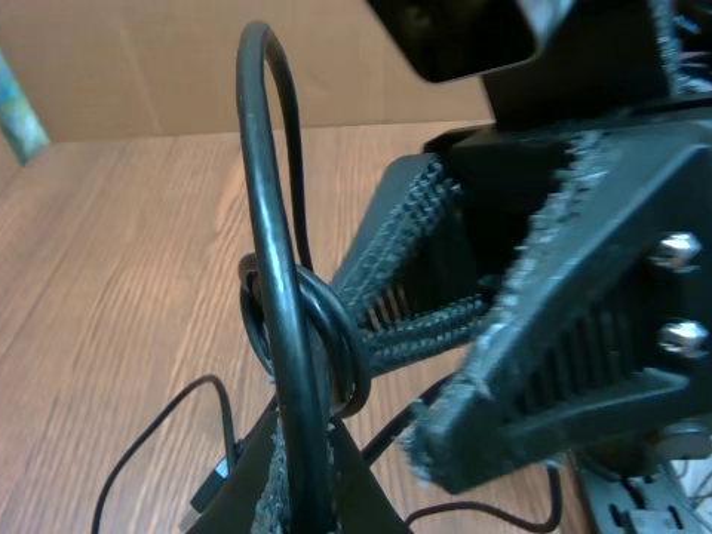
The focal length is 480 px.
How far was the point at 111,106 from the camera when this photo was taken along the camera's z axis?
76.9cm

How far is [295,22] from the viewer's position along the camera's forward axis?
687mm

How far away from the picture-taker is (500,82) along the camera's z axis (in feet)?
0.515

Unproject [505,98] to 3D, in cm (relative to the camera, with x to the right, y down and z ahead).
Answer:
(4.7, -5.4, 15.9)

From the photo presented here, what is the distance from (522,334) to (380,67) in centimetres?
72.3

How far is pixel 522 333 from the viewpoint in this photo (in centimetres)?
8.9

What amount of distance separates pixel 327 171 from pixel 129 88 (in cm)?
35.6

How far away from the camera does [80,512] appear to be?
38.9cm

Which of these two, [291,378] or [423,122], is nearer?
[291,378]

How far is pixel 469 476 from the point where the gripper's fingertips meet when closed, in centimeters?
3.1

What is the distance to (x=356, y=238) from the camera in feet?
0.470

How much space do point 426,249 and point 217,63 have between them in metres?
0.692

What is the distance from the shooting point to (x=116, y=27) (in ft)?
2.227

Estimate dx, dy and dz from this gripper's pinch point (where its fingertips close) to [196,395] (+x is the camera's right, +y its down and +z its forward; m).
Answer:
(-0.149, 0.093, 0.371)

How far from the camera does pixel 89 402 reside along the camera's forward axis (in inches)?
18.16

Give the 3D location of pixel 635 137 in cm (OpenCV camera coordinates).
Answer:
(5.7, -2.6, 10.3)

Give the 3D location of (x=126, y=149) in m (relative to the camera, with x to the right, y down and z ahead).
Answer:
(-0.391, -0.201, 0.788)

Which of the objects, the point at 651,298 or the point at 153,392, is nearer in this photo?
the point at 651,298

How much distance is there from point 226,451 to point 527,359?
1.292 ft

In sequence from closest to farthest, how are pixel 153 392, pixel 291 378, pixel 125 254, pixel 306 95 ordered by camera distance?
pixel 291 378 < pixel 153 392 < pixel 125 254 < pixel 306 95

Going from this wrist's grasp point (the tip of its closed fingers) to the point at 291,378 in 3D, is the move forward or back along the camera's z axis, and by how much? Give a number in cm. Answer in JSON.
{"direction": "back", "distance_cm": 2.0}

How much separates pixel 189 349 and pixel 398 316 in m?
0.413

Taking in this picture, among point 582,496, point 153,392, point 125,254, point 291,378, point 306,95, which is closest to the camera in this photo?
point 291,378

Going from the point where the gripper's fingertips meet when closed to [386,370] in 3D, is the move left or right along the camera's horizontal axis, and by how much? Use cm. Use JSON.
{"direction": "right", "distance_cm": 1.8}

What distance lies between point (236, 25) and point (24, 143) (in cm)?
43.2

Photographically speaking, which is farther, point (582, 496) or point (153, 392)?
point (153, 392)

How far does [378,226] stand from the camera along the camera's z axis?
0.141 m
